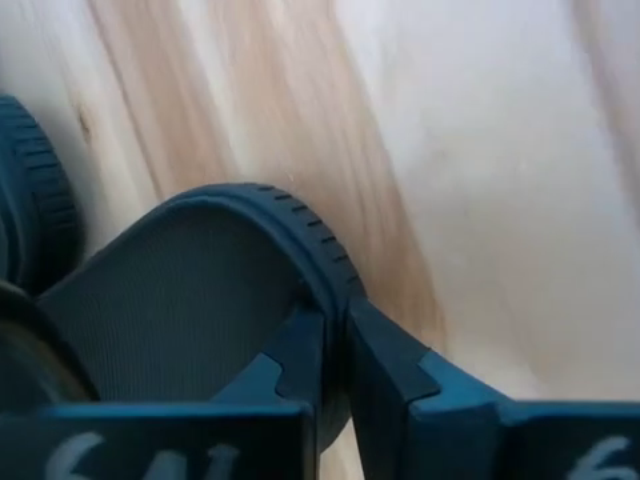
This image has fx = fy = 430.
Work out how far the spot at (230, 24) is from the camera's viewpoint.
Approximately 10.5cm

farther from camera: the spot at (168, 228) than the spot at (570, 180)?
Yes

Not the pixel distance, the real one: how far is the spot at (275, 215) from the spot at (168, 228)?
Approximately 3.3cm

